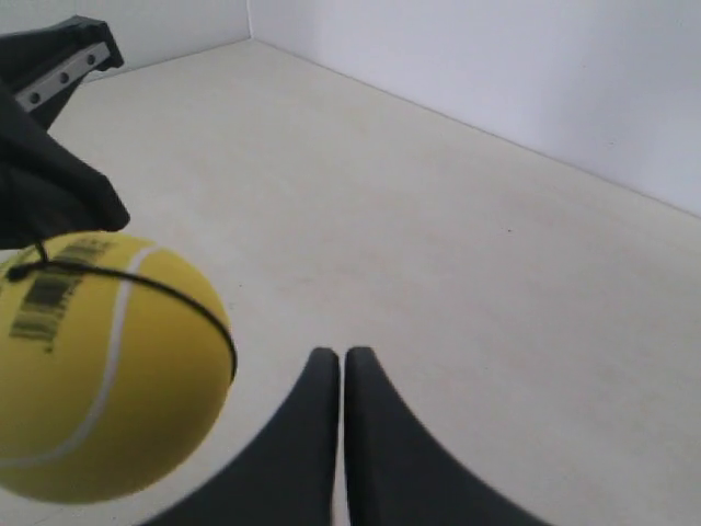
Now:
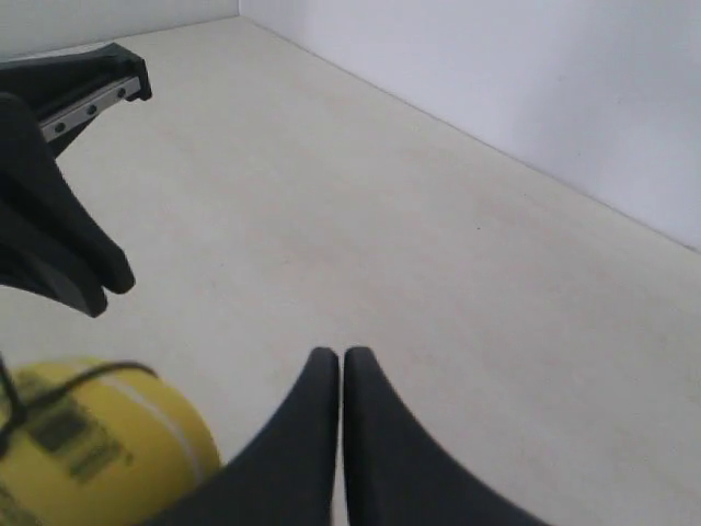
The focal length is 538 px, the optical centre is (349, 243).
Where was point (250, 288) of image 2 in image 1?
[262, 303]
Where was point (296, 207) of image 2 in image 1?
[309, 218]
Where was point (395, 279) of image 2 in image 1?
[416, 285]
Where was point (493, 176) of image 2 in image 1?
[516, 173]
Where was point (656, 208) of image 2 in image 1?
[697, 193]
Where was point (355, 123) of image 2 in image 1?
[368, 130]
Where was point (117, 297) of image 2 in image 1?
hidden
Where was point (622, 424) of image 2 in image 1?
[678, 429]
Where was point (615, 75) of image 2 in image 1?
[638, 53]
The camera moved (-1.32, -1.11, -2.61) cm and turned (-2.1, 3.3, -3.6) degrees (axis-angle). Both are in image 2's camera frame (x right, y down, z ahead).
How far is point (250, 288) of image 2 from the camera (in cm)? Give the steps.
In image 1: (262, 303)
Lens distortion: small
Without the rotation = (262, 303) rotated by (2.1, -3.3, 3.6) degrees = (227, 277)
Shift in x = 227 - 250 = -23 px
Pixels from centre = 227 - 349 = -122 px
Depth = (focal length * move right - pixels from centre * move ahead) / shift = (538 * (-1.32) - (-122) * (-2.61)) / (-23) = (-710.16 - 318.42) / (-23) = -1028.58 / (-23) = 44.7 cm
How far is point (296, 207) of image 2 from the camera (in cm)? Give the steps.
In image 1: (309, 218)
Lens distortion: small
Without the rotation = (309, 218) rotated by (2.1, -3.3, 3.6) degrees = (280, 195)
Shift in x = 280 - 296 = -16 px
Pixels from centre = 280 - 349 = -69 px
Depth = (focal length * move right - pixels from centre * move ahead) / shift = (538 * (-1.32) - (-69) * (-2.61)) / (-16) = (-710.16 - 180.09) / (-16) = -890.25 / (-16) = 55.6 cm
